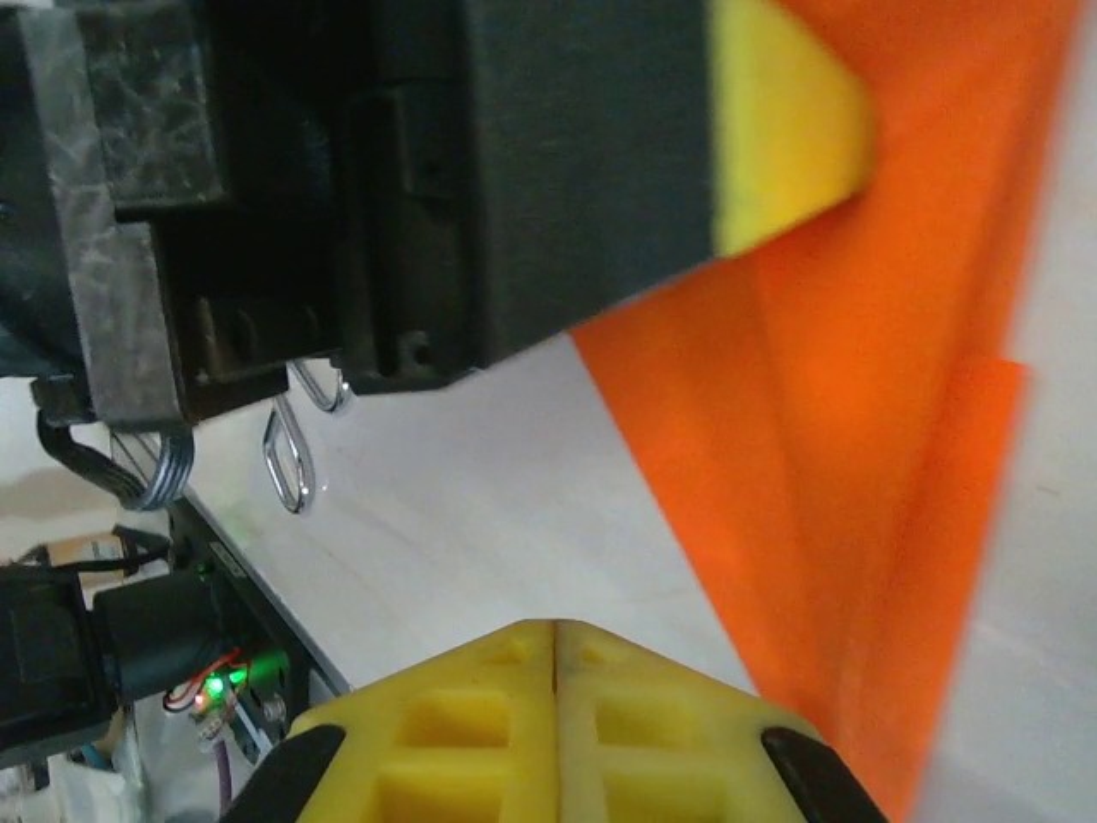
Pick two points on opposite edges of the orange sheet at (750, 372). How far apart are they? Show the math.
True size ≈ 8.9 cm
Edge pixels: (579, 346), (1011, 413)
Size in the image = √((1011 − 579)² + (413 − 346)²) = 437 px
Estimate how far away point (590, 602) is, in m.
0.17
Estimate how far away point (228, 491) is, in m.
0.39
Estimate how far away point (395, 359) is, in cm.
9.7
